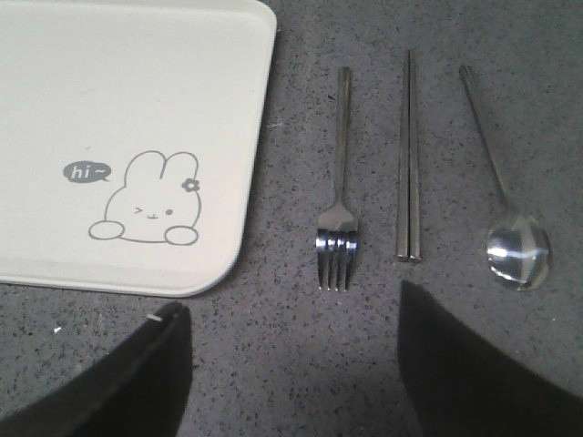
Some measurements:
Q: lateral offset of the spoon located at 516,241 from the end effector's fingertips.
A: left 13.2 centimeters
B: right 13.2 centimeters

B

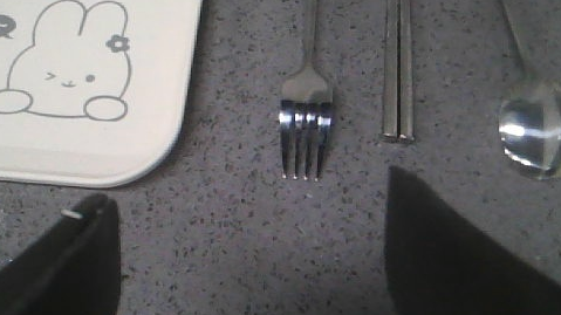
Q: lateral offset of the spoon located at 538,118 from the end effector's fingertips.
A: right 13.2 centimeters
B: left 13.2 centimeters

A

